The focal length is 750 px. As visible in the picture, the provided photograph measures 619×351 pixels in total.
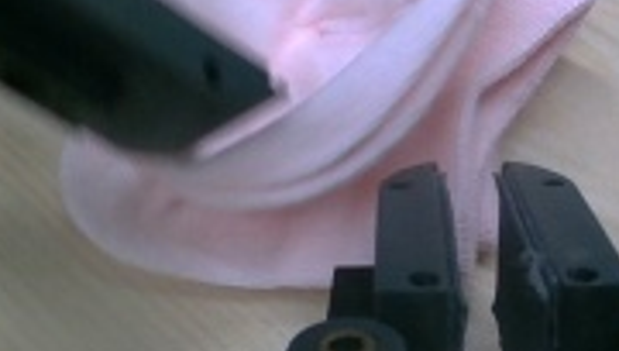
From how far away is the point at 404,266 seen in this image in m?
0.07

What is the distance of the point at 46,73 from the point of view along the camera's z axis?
9.7 centimetres

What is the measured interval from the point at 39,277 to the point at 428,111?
0.236 ft

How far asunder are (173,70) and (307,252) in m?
0.04

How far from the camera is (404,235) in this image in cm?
7.4

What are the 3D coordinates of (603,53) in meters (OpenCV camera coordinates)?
(0.061, -0.025, 0.148)

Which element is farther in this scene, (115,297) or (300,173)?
(115,297)

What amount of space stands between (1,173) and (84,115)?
0.05 m

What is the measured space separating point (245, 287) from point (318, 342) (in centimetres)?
6.5

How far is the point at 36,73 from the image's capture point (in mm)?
97

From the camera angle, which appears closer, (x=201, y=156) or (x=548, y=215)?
(x=548, y=215)

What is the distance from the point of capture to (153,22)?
9.6 cm

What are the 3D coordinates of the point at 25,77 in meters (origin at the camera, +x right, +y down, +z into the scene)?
(-0.035, -0.012, 0.099)

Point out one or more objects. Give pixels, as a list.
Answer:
- pink cloth (314,94)

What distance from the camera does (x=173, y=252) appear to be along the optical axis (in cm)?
12.9

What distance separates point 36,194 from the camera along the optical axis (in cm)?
14.1

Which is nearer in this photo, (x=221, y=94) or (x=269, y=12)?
(x=221, y=94)

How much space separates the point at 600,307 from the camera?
0.06 metres
